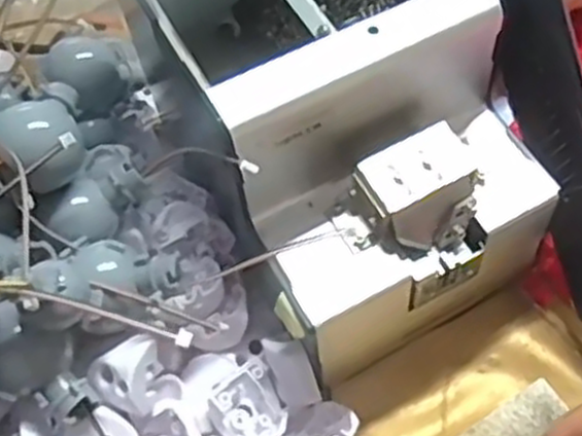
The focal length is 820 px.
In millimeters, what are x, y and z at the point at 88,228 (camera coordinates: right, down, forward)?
(-84, 4, 348)

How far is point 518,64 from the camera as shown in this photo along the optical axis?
14.47 inches

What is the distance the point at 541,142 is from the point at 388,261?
3.87 inches

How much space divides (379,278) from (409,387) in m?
0.081

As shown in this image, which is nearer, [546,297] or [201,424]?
[201,424]

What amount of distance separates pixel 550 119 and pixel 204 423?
0.203 metres

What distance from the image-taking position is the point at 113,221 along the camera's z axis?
35.7 cm

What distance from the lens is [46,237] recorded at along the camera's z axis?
0.331m

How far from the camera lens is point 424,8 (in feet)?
1.045

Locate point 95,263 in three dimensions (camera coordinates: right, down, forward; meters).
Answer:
(-0.077, 0.018, 0.332)

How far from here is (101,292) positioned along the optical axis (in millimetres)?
318

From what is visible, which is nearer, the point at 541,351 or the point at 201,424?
the point at 201,424

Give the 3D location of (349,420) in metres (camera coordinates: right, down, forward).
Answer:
(0.026, 0.089, 0.367)

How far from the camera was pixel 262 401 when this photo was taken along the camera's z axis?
1.172 feet

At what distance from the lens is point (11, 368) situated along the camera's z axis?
0.305 m

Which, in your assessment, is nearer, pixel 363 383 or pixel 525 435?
pixel 525 435

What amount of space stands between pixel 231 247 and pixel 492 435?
0.145m

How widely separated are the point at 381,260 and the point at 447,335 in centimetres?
8.4

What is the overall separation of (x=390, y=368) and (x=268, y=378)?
0.065 m

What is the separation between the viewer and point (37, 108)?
1.138ft

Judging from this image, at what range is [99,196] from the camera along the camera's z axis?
356mm
